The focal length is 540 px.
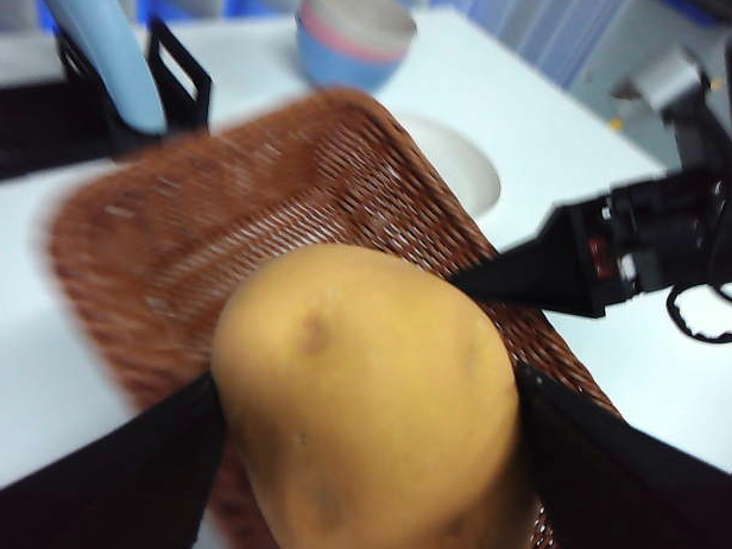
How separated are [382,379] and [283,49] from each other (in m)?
0.73

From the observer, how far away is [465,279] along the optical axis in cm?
30.4

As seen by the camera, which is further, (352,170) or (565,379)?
(352,170)

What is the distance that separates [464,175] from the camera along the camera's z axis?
2.177 feet

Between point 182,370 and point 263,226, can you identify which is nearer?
point 182,370

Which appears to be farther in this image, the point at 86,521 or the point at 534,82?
the point at 534,82

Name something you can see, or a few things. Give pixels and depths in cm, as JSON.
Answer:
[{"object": "smooth round tan potato", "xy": [376, 403], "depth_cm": 9.5}]

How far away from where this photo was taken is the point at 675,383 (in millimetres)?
564

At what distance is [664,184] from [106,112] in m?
0.45

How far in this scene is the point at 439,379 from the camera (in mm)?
99

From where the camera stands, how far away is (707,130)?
23.5 centimetres

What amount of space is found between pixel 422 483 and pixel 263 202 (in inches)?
11.67

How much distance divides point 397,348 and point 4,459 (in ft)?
1.12

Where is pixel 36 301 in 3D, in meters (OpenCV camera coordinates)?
(-0.244, 0.020, 0.406)

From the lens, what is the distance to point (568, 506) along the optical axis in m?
0.10

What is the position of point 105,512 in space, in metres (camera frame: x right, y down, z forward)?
(-0.038, 0.035, 0.079)

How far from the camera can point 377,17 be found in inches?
26.81

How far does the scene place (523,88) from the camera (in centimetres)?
89.6
